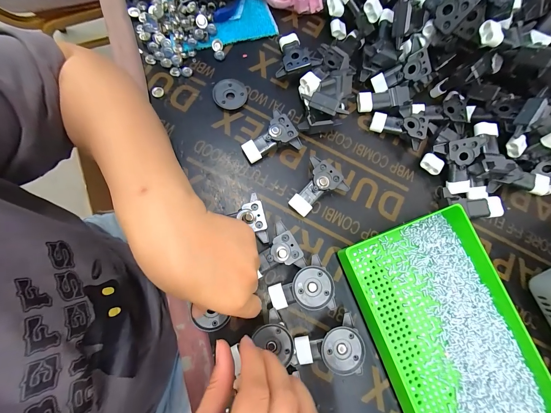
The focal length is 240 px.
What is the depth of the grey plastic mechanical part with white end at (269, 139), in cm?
29.4
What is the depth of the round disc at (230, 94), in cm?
31.0
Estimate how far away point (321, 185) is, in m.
0.275
